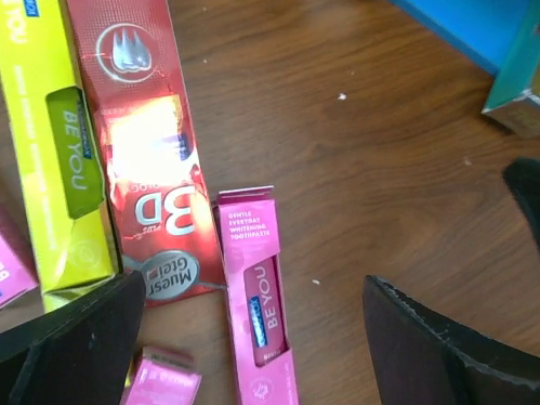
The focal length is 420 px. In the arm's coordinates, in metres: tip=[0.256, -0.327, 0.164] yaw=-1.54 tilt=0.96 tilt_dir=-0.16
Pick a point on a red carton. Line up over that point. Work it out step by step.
Red carton: pixel (118, 8)
Spot straight below the gripper: (212, 274)
Gap right in the image ≈ -0.057 m
Gap up in the image ≈ 0.153 m
Image right, in the arm's axes = (cos(yaw), sin(yaw)) = (cos(-1.54), sin(-1.54)) = (0.031, -1.000)
Image up, in the arm's axes = (-sin(yaw), cos(yaw)) = (1.000, 0.031)
Move = gap right * image right + gap up * image up = -0.057 * (0.031, -1.000) + 0.153 * (1.000, 0.031) = (0.151, 0.062) m
Target = tip + move = (0.256, -0.327) + (0.151, 0.062) = (0.407, -0.265) m
Distance to move = sqrt(0.151^2 + 0.062^2) = 0.163 m
Lined up before moving (within 0.02 m)? 0.163 >= 0.02, so no
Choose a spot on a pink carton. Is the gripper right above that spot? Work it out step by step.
Pink carton: pixel (245, 212)
Spot straight below the gripper: (212, 274)
Gap right in the image ≈ 0.020 m
Gap up in the image ≈ 0.038 m
Image right, in the arm's axes = (cos(yaw), sin(yaw)) = (cos(-1.54), sin(-1.54)) = (0.031, -1.000)
Image up, in the arm's axes = (-sin(yaw), cos(yaw)) = (1.000, 0.031)
Move = gap right * image right + gap up * image up = 0.020 * (0.031, -1.000) + 0.038 * (1.000, 0.031) = (0.039, -0.019) m
Target = tip + move = (0.256, -0.327) + (0.039, -0.019) = (0.295, -0.346) m
Distance to move = sqrt(0.039^2 + (-0.019)^2) = 0.043 m
Lined up (within 0.02 m)? 0.043 >= 0.02, so no
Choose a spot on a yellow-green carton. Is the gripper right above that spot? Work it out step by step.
Yellow-green carton: pixel (63, 183)
Spot straight below the gripper: (212, 274)
Gap right in the image ≈ -0.076 m
Gap up in the image ≈ 0.044 m
Image right, in the arm's axes = (cos(yaw), sin(yaw)) = (cos(-1.54), sin(-1.54)) = (0.031, -1.000)
Image up, in the arm's axes = (-sin(yaw), cos(yaw)) = (1.000, 0.031)
Move = gap right * image right + gap up * image up = -0.076 * (0.031, -1.000) + 0.044 * (1.000, 0.031) = (0.042, 0.077) m
Target = tip + move = (0.256, -0.327) + (0.042, 0.077) = (0.298, -0.250) m
Distance to move = sqrt(0.042^2 + 0.077^2) = 0.088 m
Lined up (within 0.02 m)? 0.088 >= 0.02, so no
